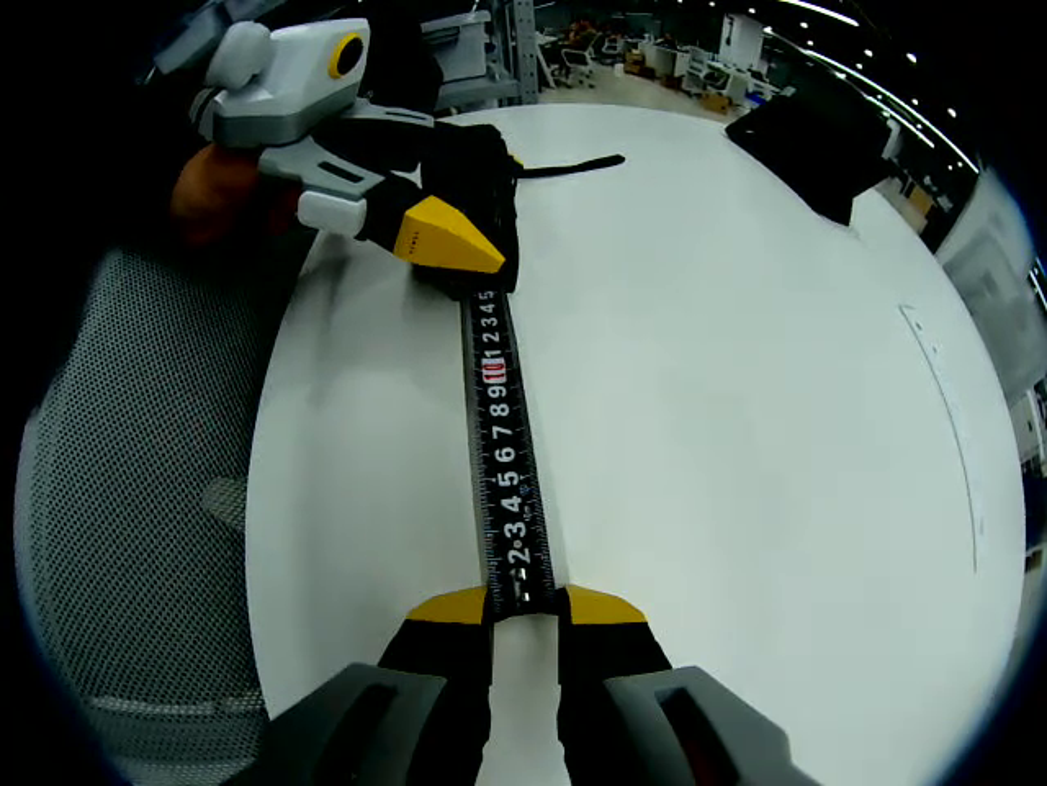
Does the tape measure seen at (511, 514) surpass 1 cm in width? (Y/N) Y
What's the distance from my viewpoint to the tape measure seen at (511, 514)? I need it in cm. Its depth is about 11.7 cm.
